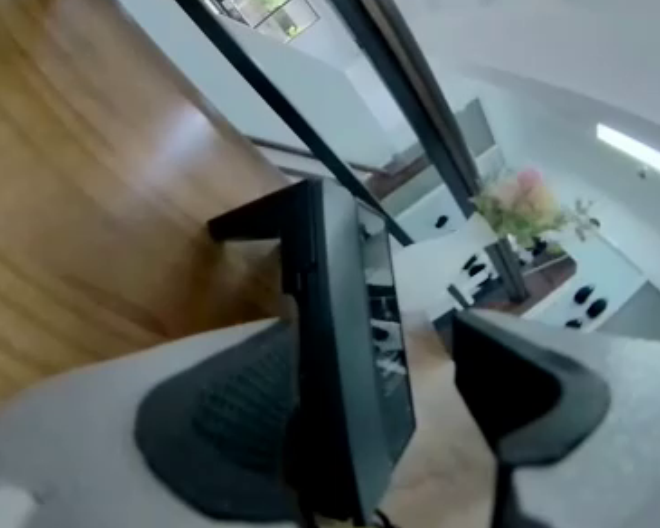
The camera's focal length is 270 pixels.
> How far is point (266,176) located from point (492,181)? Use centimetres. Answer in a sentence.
Measured point to point, point (266,176) and point (492,181) are 32.8 cm apart.
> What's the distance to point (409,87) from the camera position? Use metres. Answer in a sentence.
Point (409,87) has a depth from the camera of 0.373 m.
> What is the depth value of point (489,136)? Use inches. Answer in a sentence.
Point (489,136) is at a depth of 132.0 in.
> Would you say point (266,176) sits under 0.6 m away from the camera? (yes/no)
Yes.
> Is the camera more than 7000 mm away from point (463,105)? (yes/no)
No.
